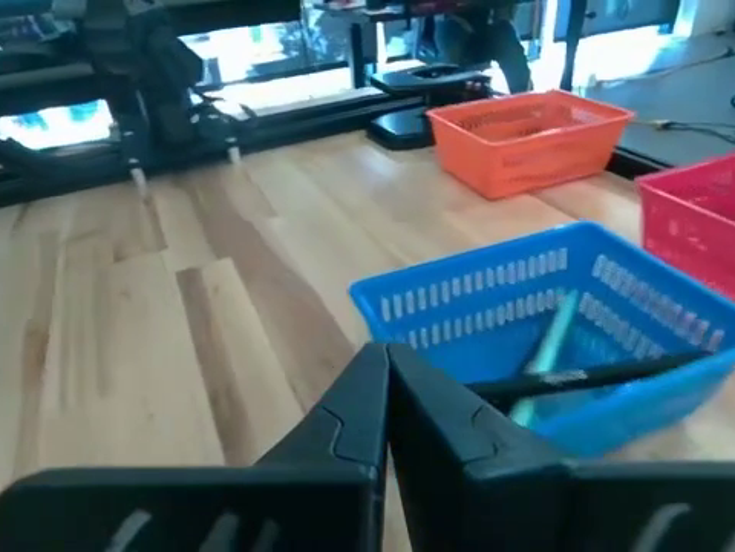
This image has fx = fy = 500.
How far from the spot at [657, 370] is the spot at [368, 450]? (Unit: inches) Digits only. 8.4
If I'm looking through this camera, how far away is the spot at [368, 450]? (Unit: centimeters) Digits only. 6.1
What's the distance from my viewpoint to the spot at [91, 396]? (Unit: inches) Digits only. 10.6
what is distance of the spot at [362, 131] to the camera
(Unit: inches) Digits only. 24.4
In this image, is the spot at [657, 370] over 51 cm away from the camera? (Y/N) N.
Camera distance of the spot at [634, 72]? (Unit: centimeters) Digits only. 396.8
